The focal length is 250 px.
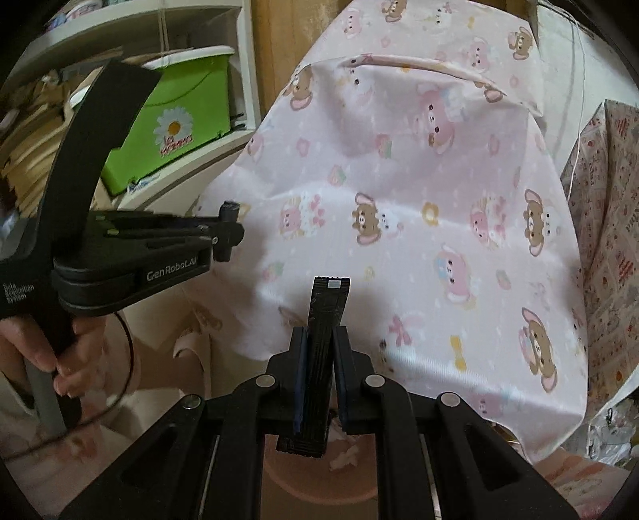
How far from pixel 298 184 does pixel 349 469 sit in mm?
562

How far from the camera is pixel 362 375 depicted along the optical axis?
0.269 feet

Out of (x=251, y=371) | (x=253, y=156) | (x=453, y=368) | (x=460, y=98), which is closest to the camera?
(x=453, y=368)

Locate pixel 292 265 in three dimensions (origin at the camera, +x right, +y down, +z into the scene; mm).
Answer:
(-28, -4, 256)

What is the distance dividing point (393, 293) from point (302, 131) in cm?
24.5

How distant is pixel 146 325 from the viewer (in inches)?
20.30

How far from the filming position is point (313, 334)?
0.122 m

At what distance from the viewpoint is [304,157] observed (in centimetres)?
32.0

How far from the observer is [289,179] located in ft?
1.097

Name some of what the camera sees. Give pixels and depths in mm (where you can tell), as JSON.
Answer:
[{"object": "flat black wrapper", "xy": [324, 320], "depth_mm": 128}, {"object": "bin", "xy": [320, 488]}]

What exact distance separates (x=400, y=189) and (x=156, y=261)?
11.73 inches

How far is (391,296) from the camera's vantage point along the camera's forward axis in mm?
223

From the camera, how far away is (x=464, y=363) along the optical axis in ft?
0.556

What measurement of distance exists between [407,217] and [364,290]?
0.144 m

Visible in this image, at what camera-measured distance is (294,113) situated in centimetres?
28.8

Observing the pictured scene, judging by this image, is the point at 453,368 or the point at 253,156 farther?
the point at 253,156

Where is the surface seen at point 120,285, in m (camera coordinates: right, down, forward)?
(-0.073, 0.006, 0.068)

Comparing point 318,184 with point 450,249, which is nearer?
point 450,249
